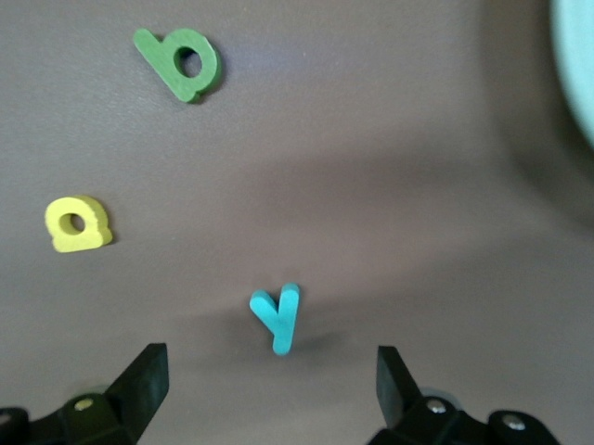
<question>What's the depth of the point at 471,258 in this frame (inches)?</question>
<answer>6.5 in</answer>
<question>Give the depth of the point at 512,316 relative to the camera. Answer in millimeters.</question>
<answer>172 mm</answer>
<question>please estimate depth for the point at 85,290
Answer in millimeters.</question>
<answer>177 mm</answer>
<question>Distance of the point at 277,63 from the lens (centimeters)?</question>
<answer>14.8 cm</answer>
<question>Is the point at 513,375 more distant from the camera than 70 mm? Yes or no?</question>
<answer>Yes</answer>
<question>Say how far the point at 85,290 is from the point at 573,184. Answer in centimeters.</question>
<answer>23.2 cm</answer>
